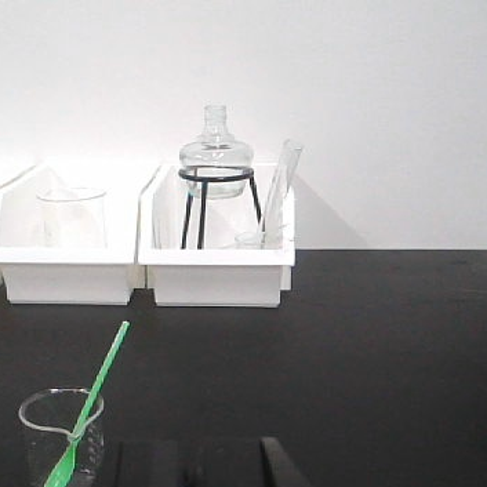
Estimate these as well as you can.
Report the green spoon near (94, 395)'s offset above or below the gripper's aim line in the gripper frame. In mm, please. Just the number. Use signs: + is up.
-125
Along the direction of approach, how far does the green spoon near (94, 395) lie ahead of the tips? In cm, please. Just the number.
26
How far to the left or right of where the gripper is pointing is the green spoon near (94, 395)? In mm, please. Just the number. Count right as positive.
-55
